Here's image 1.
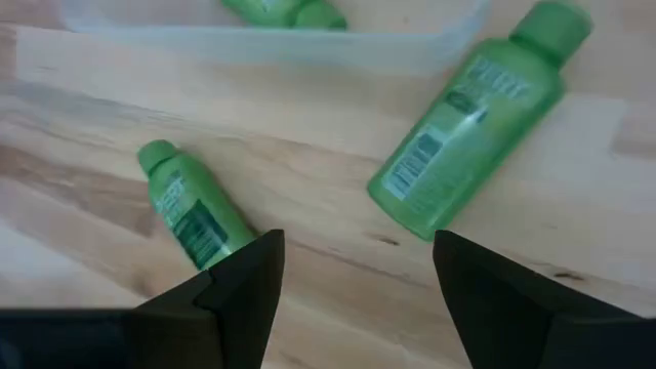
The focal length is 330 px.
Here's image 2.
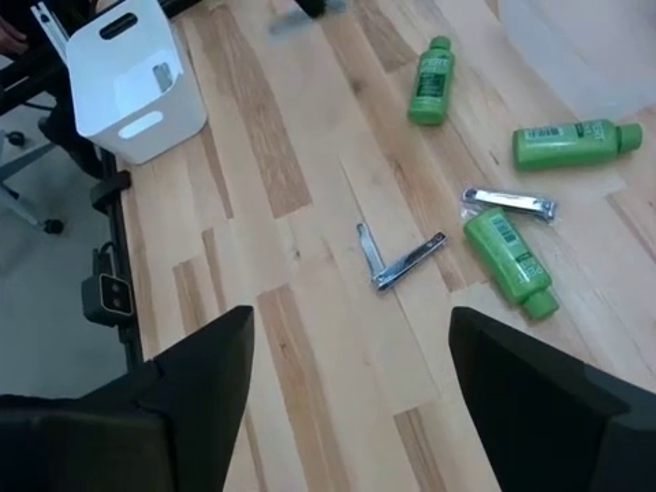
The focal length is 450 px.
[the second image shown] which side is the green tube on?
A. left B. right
B
